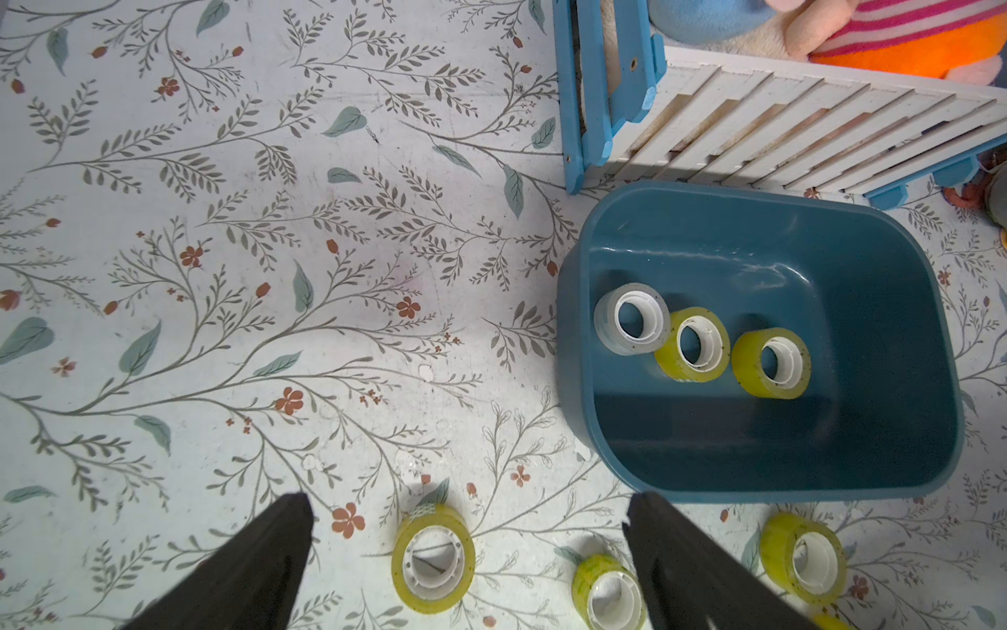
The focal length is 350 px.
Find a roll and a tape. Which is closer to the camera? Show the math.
Roll: at (792, 379), depth: about 25.5 cm
Tape: at (435, 552), depth: about 21.6 cm
Depths: 21.6 < 25.5
Answer: tape
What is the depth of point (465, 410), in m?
0.23
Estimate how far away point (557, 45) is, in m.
0.29
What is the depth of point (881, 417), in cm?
25.5
